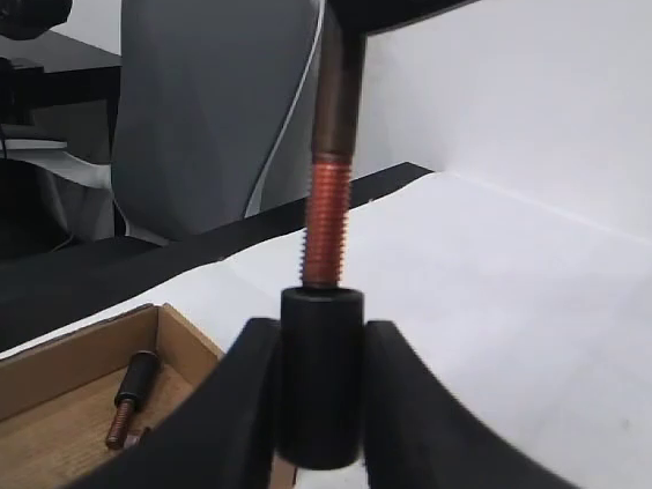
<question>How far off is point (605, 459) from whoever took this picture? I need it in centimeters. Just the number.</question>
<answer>37</answer>
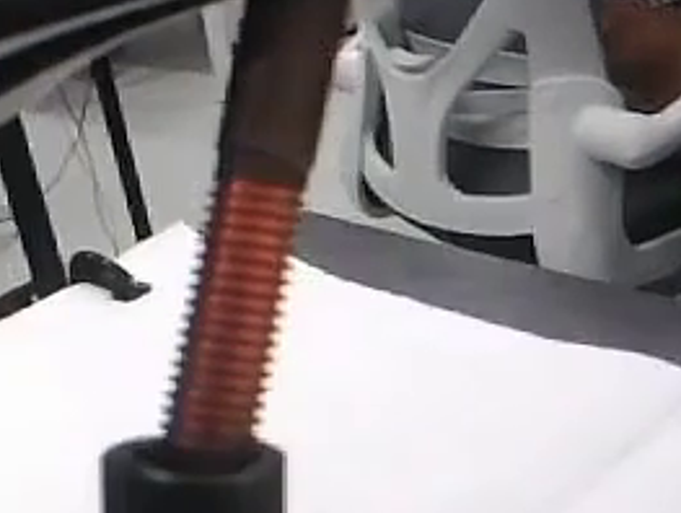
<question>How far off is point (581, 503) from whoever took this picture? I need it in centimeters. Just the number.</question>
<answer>54</answer>
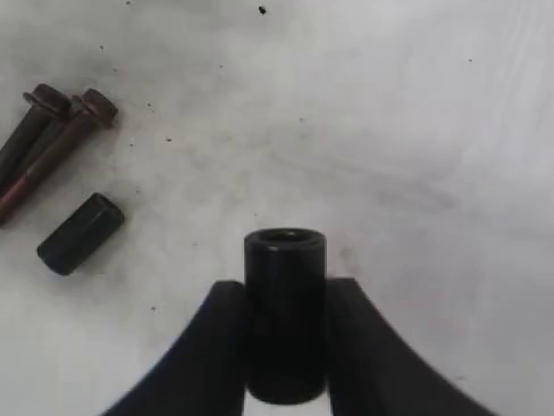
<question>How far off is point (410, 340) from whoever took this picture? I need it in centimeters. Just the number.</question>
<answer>25</answer>
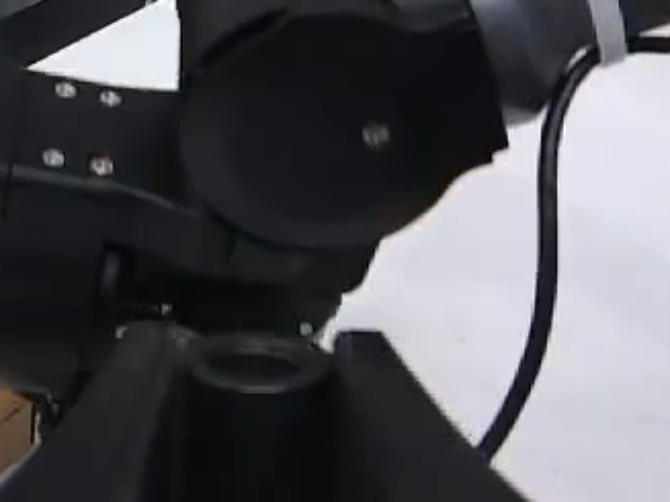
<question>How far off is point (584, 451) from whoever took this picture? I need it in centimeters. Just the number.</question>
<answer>52</answer>
